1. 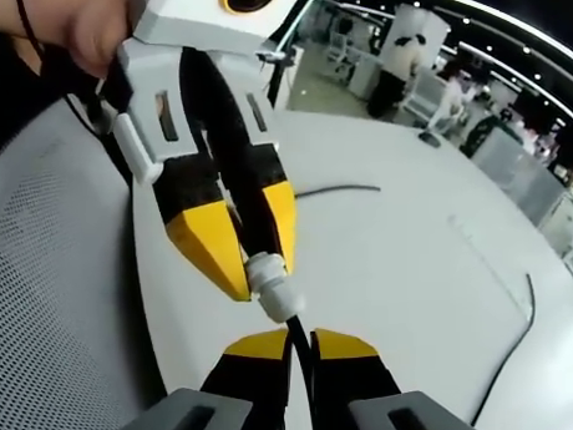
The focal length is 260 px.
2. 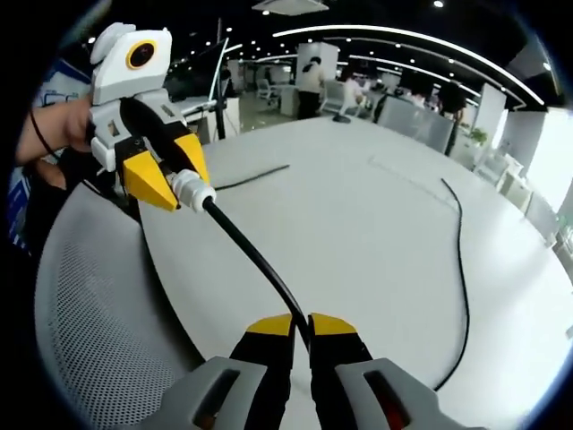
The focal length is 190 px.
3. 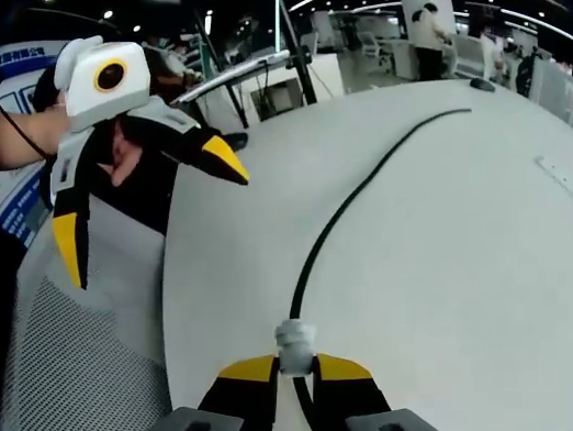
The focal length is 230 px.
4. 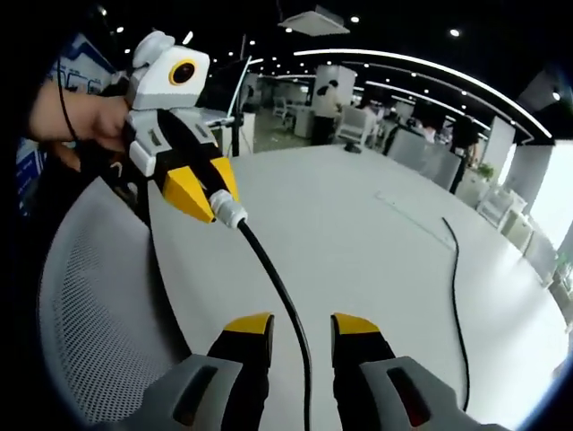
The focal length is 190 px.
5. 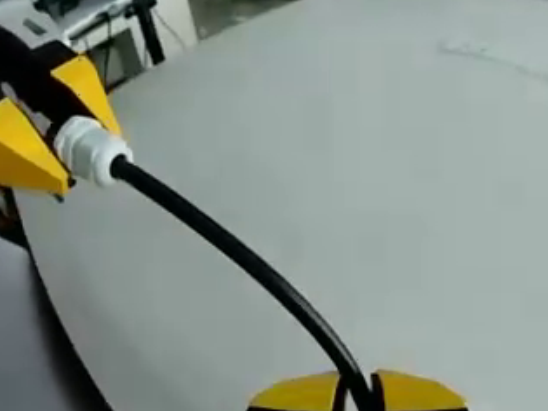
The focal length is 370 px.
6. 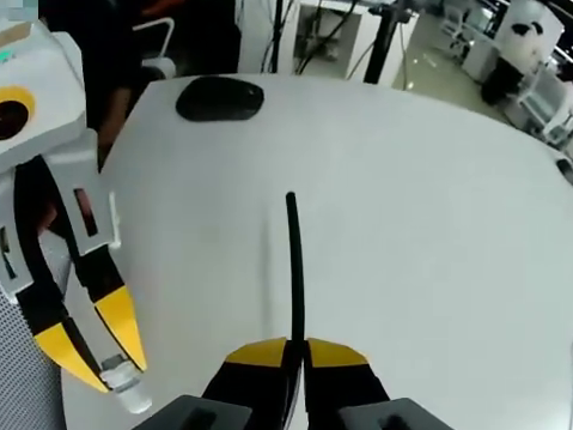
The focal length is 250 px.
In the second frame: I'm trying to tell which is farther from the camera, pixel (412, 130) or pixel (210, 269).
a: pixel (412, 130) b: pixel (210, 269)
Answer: a
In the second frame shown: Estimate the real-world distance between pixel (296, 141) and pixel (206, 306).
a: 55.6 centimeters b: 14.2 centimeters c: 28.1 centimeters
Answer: a
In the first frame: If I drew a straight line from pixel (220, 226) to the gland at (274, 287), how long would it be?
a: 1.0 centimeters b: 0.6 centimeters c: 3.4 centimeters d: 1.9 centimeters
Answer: c
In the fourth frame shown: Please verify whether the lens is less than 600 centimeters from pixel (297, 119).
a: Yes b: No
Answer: a
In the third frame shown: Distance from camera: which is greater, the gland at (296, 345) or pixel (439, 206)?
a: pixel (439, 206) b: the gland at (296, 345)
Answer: a
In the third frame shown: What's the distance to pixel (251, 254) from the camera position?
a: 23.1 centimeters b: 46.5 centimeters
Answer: a
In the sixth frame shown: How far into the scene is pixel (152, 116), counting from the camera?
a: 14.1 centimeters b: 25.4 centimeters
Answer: b
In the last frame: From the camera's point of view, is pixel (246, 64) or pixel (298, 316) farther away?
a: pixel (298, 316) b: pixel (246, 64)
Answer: b
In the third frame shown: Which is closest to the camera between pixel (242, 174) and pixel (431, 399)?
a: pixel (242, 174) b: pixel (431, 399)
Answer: b
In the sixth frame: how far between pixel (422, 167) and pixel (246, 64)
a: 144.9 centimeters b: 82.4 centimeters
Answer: a
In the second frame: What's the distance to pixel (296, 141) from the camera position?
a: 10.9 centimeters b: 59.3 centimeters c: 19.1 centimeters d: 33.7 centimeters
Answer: b
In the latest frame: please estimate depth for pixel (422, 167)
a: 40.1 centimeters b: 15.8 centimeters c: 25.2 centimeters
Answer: c
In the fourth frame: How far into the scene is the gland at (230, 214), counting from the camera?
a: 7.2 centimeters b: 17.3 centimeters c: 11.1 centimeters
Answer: c
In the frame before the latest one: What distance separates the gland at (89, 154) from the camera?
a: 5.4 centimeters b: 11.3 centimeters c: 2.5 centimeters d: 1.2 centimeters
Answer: b
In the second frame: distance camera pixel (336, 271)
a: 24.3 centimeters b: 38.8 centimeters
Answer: a
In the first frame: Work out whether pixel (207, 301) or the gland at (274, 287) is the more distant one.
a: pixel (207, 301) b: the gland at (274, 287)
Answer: a
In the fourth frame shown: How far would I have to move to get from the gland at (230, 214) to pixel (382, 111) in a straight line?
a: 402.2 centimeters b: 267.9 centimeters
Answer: a
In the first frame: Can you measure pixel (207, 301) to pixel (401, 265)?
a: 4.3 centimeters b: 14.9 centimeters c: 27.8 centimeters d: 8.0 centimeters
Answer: c
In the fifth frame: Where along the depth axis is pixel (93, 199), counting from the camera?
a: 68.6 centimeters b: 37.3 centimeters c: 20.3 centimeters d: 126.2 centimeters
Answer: b
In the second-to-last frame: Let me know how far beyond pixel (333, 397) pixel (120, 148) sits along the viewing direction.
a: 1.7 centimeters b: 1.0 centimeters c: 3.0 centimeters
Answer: c
